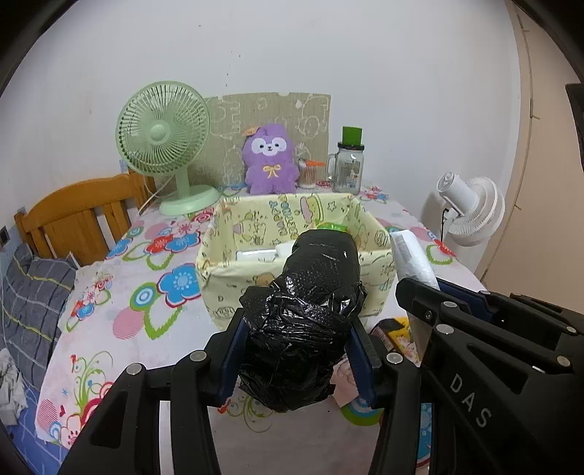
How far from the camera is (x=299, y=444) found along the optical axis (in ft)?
0.462

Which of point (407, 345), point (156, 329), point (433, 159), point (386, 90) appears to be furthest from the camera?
point (433, 159)

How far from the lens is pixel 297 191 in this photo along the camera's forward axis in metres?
0.599

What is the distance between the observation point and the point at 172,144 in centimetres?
36.8

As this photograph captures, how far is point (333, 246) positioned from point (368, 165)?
2.230ft

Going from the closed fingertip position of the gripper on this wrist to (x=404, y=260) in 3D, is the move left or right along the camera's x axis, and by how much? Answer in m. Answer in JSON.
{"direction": "right", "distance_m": 0.070}

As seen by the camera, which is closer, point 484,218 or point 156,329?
point 156,329

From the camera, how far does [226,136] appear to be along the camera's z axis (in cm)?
56.8

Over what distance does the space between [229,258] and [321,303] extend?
21.4 cm

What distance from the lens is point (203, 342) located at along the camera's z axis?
22.6cm

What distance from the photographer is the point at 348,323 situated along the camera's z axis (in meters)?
0.097

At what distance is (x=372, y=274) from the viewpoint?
210 mm

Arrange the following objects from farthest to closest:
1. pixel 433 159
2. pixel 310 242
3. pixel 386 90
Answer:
pixel 433 159 > pixel 386 90 > pixel 310 242

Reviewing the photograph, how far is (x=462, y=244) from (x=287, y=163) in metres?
0.674

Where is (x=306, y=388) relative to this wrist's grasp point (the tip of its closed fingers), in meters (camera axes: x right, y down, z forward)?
(0.006, 0.024, -0.044)

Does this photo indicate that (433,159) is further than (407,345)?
Yes

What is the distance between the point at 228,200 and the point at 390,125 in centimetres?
62.7

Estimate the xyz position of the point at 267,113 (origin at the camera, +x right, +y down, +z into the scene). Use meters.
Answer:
(-0.077, -0.406, 0.550)

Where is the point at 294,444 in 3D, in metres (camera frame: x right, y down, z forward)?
(0.000, 0.160, 0.140)

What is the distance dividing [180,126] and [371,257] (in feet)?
1.390

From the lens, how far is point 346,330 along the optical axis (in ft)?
0.314

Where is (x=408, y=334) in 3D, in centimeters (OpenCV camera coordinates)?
(11.7, 8.1, 19.9)

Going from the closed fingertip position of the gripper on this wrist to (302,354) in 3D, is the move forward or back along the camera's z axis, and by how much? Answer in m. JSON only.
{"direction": "back", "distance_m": 0.042}

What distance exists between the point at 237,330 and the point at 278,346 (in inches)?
0.73

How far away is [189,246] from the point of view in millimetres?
382

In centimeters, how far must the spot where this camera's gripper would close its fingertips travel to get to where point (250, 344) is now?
4.1

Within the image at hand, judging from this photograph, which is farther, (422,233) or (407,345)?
(422,233)
